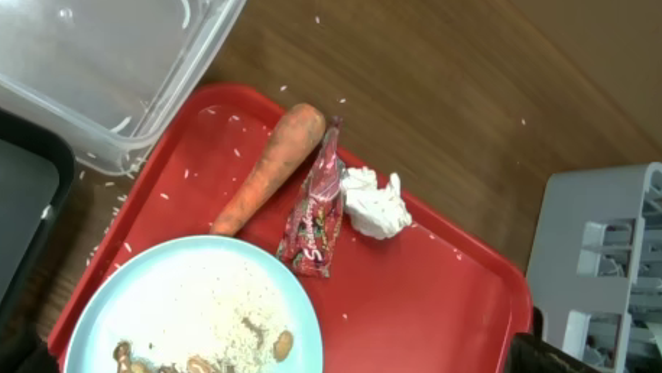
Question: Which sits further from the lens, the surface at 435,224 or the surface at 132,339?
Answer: surface at 435,224

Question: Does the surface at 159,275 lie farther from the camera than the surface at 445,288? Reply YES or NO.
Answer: NO

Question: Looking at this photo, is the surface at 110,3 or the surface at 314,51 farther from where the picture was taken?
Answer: surface at 314,51

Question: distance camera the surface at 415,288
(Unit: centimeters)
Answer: 44.9

